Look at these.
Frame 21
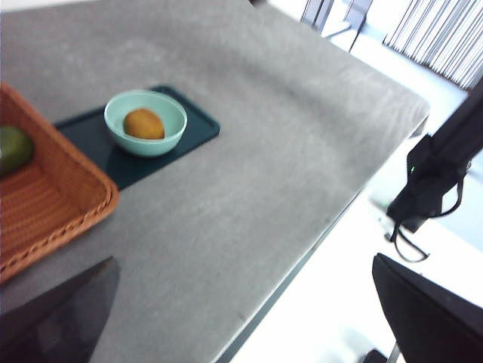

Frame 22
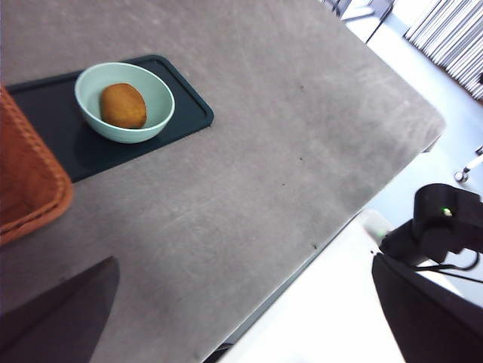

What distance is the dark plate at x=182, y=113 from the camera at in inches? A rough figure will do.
21 inches
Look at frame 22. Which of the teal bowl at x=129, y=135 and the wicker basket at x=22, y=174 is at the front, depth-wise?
the wicker basket
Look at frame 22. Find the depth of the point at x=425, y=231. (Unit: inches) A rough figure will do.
17 inches
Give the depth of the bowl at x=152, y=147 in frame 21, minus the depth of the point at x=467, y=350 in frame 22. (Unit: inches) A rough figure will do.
17 inches
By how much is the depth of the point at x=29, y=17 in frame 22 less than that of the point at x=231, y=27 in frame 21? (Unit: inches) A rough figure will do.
16 inches
